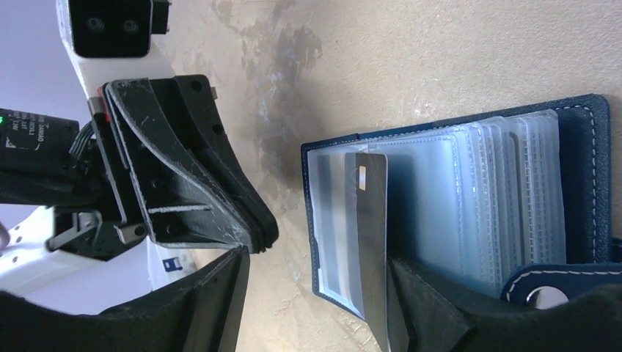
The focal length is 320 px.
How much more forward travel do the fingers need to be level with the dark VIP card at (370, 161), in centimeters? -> 2.6 centimeters.
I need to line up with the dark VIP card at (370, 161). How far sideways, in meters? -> 0.026 meters right.
